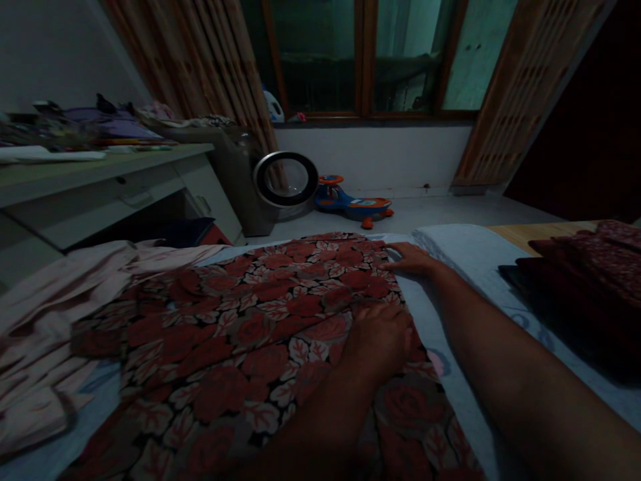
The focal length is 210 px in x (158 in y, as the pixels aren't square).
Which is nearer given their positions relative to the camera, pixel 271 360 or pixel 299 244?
pixel 271 360

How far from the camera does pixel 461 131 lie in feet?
5.499

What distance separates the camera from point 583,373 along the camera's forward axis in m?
0.215

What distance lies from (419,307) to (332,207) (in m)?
1.646

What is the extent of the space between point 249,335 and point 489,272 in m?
0.462

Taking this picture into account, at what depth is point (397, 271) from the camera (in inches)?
17.08

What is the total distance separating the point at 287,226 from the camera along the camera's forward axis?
1850 mm

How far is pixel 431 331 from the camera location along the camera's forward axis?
12.16 inches

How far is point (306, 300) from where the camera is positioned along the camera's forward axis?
1.261 feet

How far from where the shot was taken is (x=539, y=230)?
0.499 meters

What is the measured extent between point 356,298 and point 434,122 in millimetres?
2203

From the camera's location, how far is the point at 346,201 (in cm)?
173.3

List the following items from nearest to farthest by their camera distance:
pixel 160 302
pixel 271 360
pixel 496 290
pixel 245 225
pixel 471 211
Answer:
pixel 271 360
pixel 496 290
pixel 160 302
pixel 245 225
pixel 471 211

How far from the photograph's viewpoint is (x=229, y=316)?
1.244 feet

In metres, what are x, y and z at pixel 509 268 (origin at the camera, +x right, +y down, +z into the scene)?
(0.361, 0.072, 0.352)

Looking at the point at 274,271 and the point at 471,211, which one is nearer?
the point at 274,271

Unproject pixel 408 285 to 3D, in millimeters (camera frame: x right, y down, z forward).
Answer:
(178, 121, 400)

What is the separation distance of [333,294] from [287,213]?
170.4 centimetres

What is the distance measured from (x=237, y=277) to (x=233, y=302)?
0.256 ft

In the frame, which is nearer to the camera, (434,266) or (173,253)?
(434,266)

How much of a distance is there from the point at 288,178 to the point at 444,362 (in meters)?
1.745

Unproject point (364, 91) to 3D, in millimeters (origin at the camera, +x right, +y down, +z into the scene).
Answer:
(349, -1556, 1561)

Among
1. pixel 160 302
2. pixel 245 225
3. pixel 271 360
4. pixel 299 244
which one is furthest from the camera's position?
pixel 245 225
